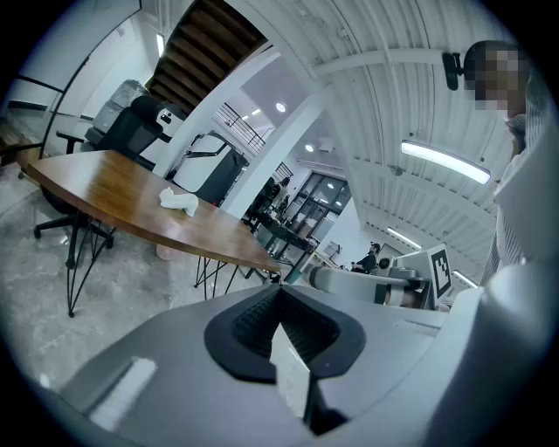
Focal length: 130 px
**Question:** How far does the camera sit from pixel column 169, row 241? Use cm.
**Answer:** ~30.2 centimeters

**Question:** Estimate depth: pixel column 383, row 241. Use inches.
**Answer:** ~182.7 inches

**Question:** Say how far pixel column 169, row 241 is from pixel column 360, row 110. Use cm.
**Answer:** ~256.8 centimeters

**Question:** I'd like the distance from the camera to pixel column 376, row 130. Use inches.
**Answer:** ~61.3 inches

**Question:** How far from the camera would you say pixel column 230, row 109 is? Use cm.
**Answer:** ~515.3 centimeters

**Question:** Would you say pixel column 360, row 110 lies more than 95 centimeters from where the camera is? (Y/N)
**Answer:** Y

